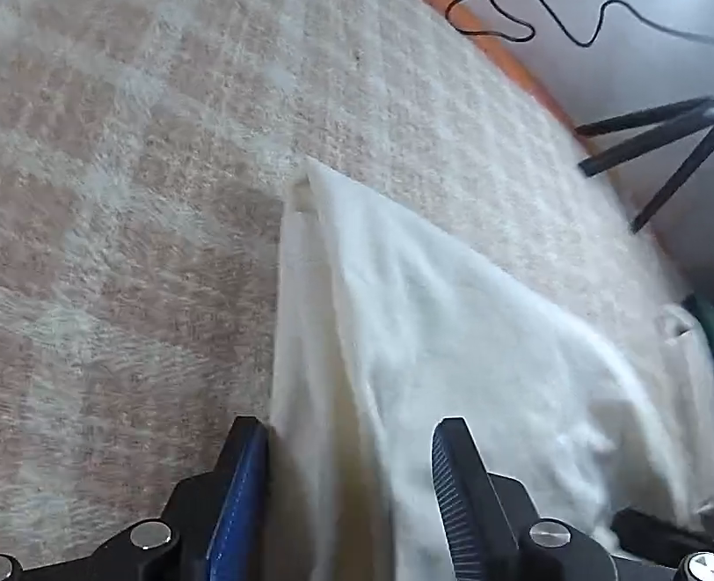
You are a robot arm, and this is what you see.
Seen from the camera, the surface at [444, 292] lies at a depth of 16.9 centimetres.
Of the pair the surface at [534, 107] and the surface at [505, 169], the one farther out is the surface at [534, 107].
Measured point to point, the surface at [505, 169] and the surface at [534, 107] are 15.3 centimetres apart.
The camera is separated from the surface at [205, 182] by 13.9 centimetres.
Measured from the camera, the farther of the surface at [125, 157] and the surface at [446, 86] is the surface at [446, 86].
The image puts the surface at [236, 329] at a depth of 12.9 centimetres.
The distance from the surface at [446, 86] to the surface at [236, 329] is 22.2 centimetres.
